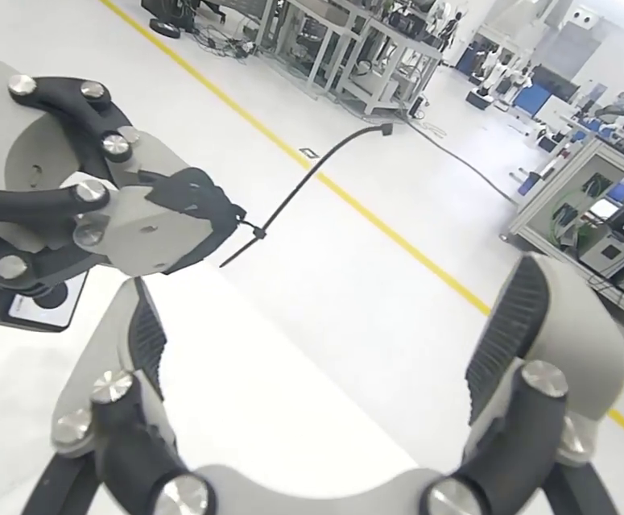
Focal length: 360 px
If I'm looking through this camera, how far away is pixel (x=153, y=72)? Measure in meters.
Looks like 2.500m.
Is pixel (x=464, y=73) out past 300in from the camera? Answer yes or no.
no
